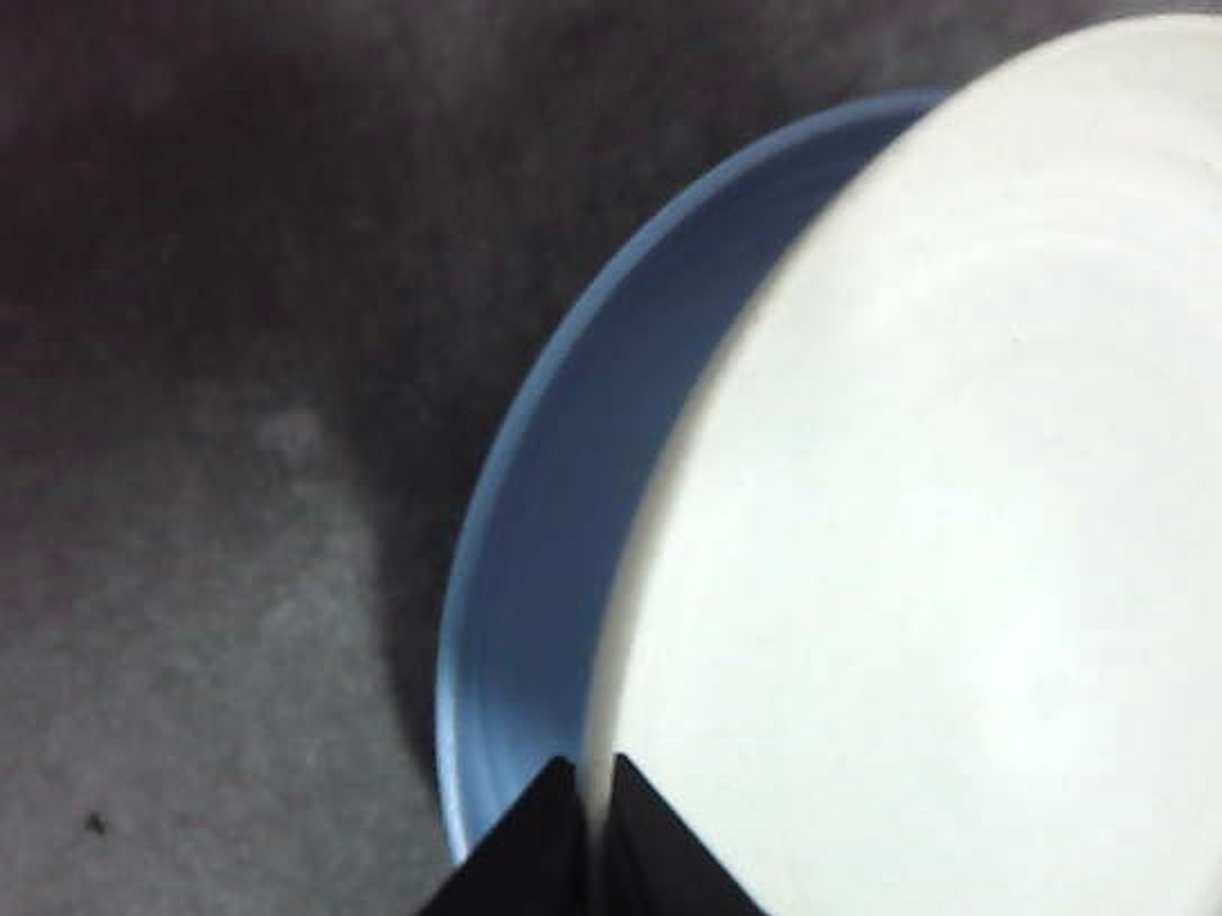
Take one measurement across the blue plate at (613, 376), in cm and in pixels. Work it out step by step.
Physical size: about 12.2 cm
Opposite edges: (439, 776), (794, 124)
Size in pixels = sqrt((794 - 439)^2 + (776 - 124)^2) = 742 px
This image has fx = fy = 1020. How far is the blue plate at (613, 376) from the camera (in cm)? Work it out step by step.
Distance from the camera = focal length * physical size / size in pixels = 1020 * 12.2 / 742 = 16.8 cm
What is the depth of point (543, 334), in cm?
18.2
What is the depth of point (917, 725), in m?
0.143
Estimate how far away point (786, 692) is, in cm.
12.8
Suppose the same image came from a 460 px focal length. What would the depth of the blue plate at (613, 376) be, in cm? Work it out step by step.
Distance from the camera = focal length * physical size / size in pixels = 460 * 12.2 / 742 = 7.6 cm
